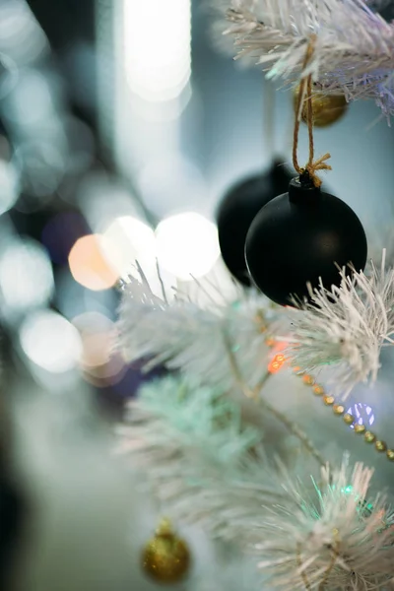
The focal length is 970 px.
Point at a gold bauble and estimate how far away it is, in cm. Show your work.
Location: (165, 556)
Edge pixels: (164, 519), (168, 583)
Span in the image = √((168 - 164)² + (583 - 519)²) = 64 px
Real span ≈ 4.6 cm
Depth = focal length · real span / span in the image = 970 · 4.6 / 64 = 69.7 cm
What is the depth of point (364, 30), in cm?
41.9
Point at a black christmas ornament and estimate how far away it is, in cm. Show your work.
Location: (303, 242)
Edge pixels: (252, 279), (350, 208)
Span in the image = √((350 - 252)² + (279 - 208)²) = 121 px
Real span ≈ 5.7 cm
Depth = focal length · real span / span in the image = 970 · 5.7 / 121 = 45.7 cm
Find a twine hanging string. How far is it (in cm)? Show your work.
Location: (298, 113)
Edge pixels: (312, 34), (316, 186)
Span in the image = √((316 - 312)² + (186 - 34)²) = 152 px
Real span ≈ 7.2 cm
Depth = focal length · real span / span in the image = 970 · 7.2 / 152 = 45.9 cm
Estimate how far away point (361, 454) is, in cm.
60.6
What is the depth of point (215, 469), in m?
0.527
